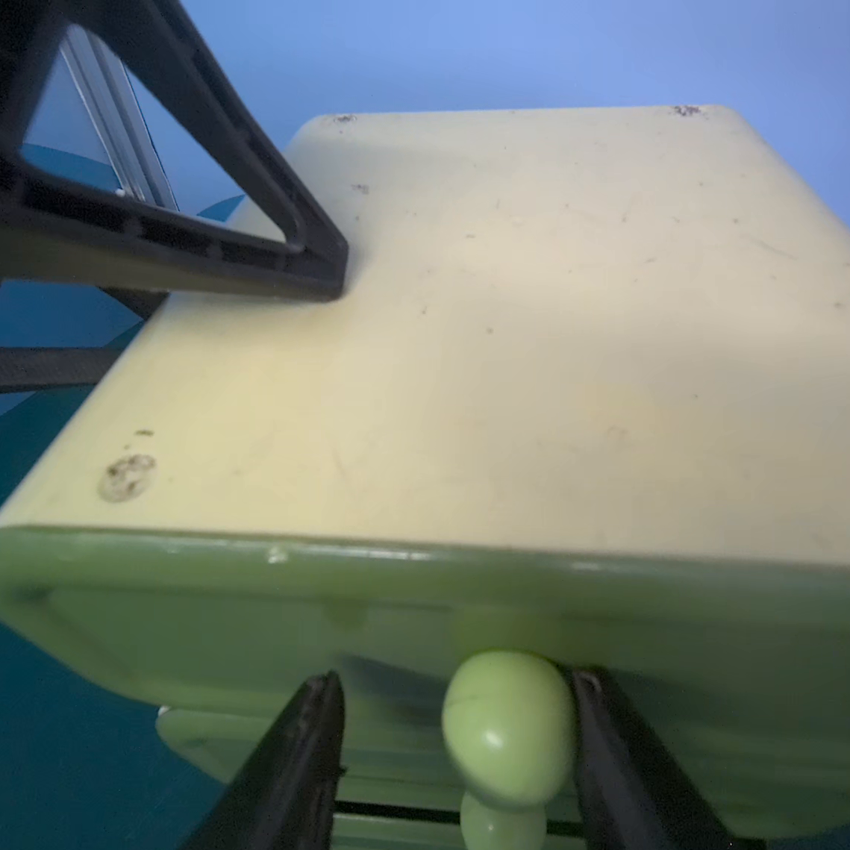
Is the gripper more to the left than the top knob at pixel (508, 725) is?
Yes.
